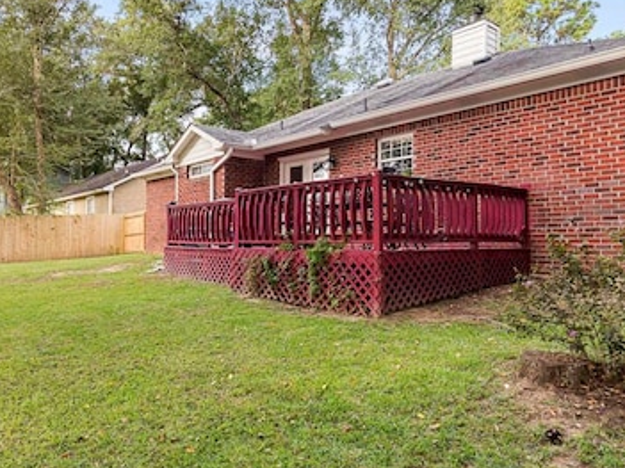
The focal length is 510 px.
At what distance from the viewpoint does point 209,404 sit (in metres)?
3.20

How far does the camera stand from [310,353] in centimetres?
441

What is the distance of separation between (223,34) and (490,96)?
1722 centimetres

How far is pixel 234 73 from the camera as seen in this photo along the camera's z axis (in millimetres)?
23679

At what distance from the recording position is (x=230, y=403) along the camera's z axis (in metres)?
3.25

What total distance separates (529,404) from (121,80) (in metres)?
27.1

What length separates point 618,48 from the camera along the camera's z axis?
715 centimetres

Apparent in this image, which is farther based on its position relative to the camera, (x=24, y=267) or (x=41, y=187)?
(x=41, y=187)

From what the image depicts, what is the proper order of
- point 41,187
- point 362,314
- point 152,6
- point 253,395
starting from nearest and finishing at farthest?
point 253,395
point 362,314
point 41,187
point 152,6

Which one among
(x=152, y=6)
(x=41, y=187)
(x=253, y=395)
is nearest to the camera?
(x=253, y=395)

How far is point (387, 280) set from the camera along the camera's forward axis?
590 cm

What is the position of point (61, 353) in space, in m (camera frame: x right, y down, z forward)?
(-2.20, 1.05, 4.23)

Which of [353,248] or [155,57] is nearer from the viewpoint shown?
[353,248]

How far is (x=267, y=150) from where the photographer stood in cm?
1216

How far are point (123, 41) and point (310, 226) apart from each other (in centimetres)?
1903

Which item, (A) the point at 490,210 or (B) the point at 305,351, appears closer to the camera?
(B) the point at 305,351

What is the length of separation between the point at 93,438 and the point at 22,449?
359mm

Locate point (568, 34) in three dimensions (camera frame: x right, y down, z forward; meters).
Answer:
(10.58, -8.50, 23.53)

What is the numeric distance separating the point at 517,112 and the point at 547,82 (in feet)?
2.01

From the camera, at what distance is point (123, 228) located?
17.6 m

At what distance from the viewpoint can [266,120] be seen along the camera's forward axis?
74.7ft

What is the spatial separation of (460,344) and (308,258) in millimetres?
2210

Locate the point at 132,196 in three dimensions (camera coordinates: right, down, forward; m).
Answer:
(-7.43, -1.54, 20.10)
